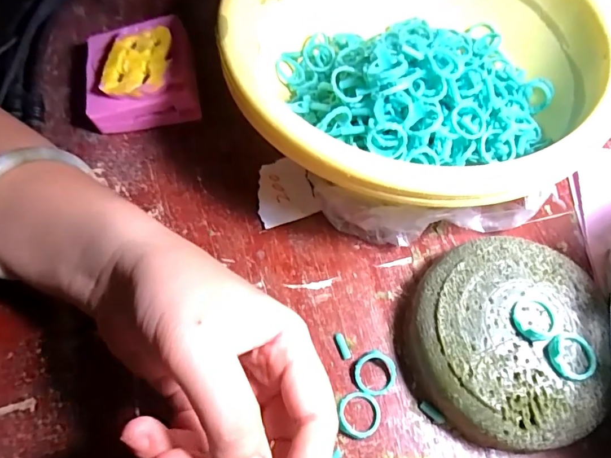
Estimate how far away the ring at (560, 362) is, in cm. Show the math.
Endpoints: (546, 357), (596, 357)
Real span ~ 2.4 cm
Span in the image = 596 - 546 = 50 px
Focal length ~ 440 px
Distance = focal length * real span / span in the image = 440 * 2.4 / 50 = 21.1 cm
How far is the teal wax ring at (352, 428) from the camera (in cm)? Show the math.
Endpoints: (358, 391), (358, 440)
Real span ~ 2.5 cm
Span in the image = 440 - 391 = 49 px
Distance = focal length * real span / span in the image = 440 * 2.5 / 49 = 22.4 cm
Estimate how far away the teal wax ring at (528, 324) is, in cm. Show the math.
Endpoints: (532, 299), (532, 343)
Real span ~ 2.2 cm
Span in the image = 343 - 299 = 44 px
Distance = focal length * real span / span in the image = 440 * 2.2 / 44 = 22.0 cm
